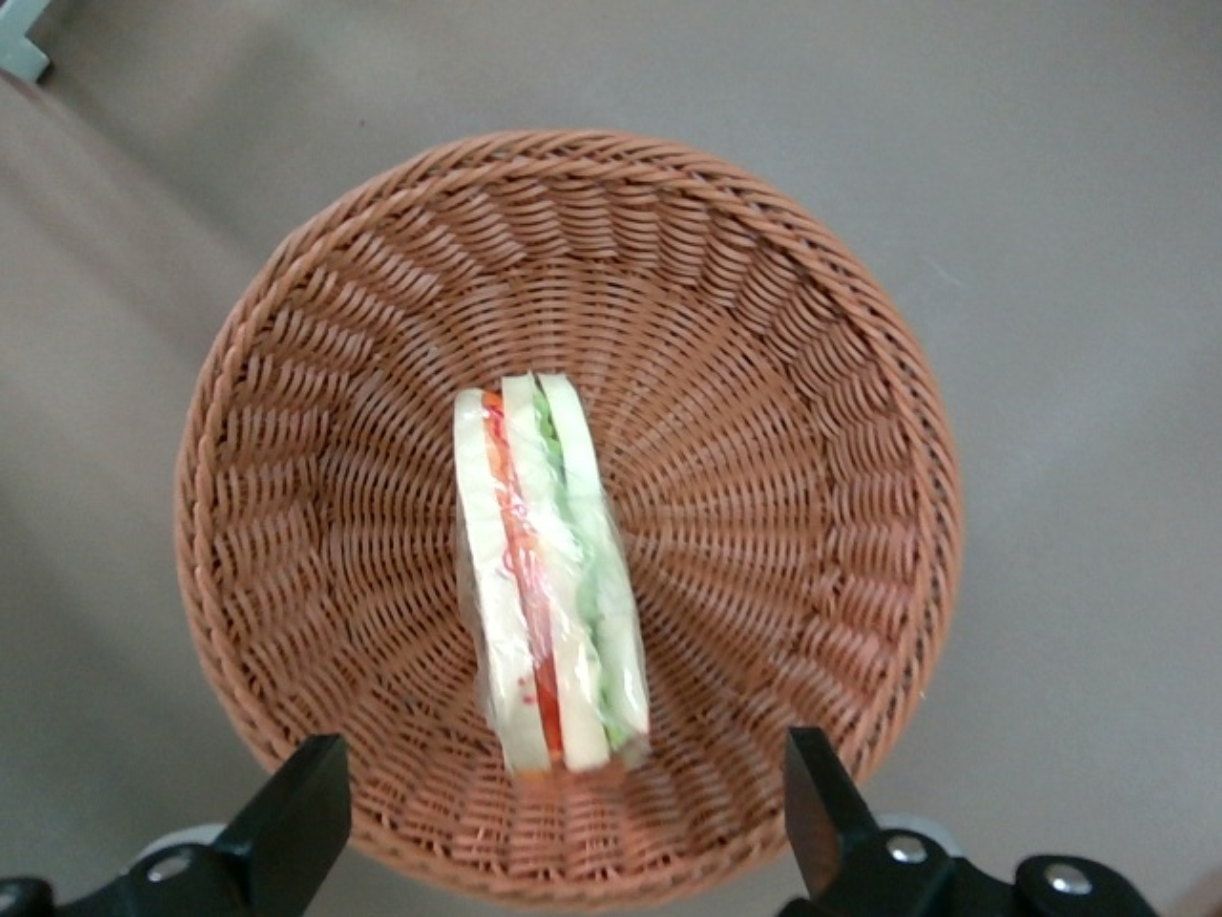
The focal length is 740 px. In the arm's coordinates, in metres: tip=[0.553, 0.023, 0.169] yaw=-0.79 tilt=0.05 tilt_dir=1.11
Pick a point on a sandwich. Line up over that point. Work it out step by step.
Sandwich: pixel (548, 577)
Spot straight below the gripper: (580, 613)
Error right in the image ≈ -0.011 m
Error up in the image ≈ 0.009 m
Image right, in the arm's axes = (cos(yaw), sin(yaw)) = (cos(-0.79), sin(-0.79)) = (0.704, -0.710)
Image up, in the arm's axes = (-sin(yaw), cos(yaw)) = (0.710, 0.704)
Move = error right * image right + error up * image up = -0.011 * (0.704, -0.710) + 0.009 * (0.710, 0.704) = (-0.001, 0.014) m
Goal = tip + move = (0.553, 0.023) + (-0.001, 0.014) = (0.552, 0.037) m
Distance to move = sqrt((-0.001)^2 + 0.014^2) = 0.014 m
Lined up before the move (within 0.02 m)? 0.014 < 0.02, so yes
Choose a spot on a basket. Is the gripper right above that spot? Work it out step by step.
Basket: pixel (802, 383)
Spot straight below the gripper: (580, 613)
Error right in the image ≈ 0.088 m
Error up in the image ≈ 0.070 m
Image right, in the arm's axes = (cos(yaw), sin(yaw)) = (cos(-0.79), sin(-0.79)) = (0.704, -0.710)
Image up, in the arm's axes = (-sin(yaw), cos(yaw)) = (0.710, 0.704)
Move = error right * image right + error up * image up = 0.088 * (0.704, -0.710) + 0.070 * (0.710, 0.704) = (0.112, -0.013) m
Goal = tip + move = (0.553, 0.023) + (0.112, -0.013) = (0.665, 0.010) m
Distance to move = sqrt(0.112^2 + (-0.013)^2) = 0.113 m
Lined up (within 0.02 m)? 0.113 >= 0.02, so no
